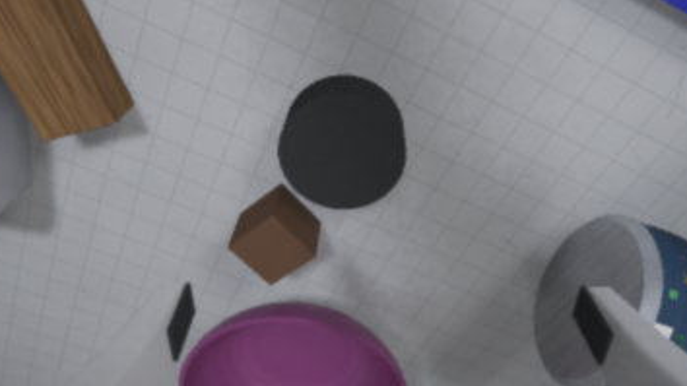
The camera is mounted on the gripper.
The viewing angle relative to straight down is 31 degrees.
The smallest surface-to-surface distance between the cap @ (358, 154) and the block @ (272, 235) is 0.6in.
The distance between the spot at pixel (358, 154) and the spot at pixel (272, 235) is 2.3in.
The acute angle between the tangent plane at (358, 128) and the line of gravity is 90 degrees.
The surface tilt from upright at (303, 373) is 89 degrees.
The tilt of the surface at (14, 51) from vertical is 90 degrees.
